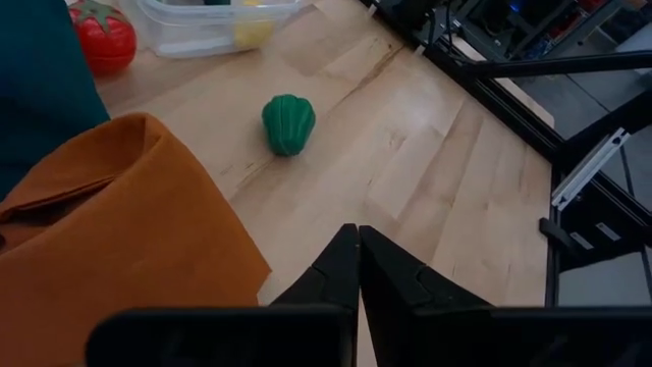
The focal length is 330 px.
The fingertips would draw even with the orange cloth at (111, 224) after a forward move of 38mm.
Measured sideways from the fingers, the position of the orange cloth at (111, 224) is 110mm left.
